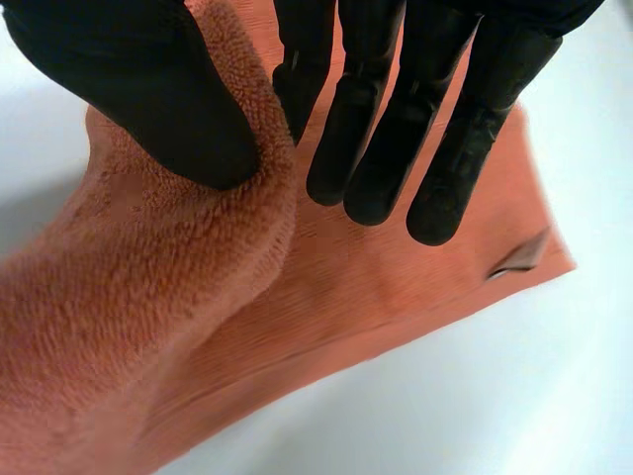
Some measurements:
[request] In this picture, how far from the camera is the spot at pixel column 540, row 218?
[reply] approximately 11.9 inches
[request] depth from camera for the spot at pixel column 28, row 95
[reply] approximately 7.4 inches
[request] how far apart the spot at pixel column 31, row 120 and the spot at pixel column 28, row 95
[reply] approximately 0.5 inches
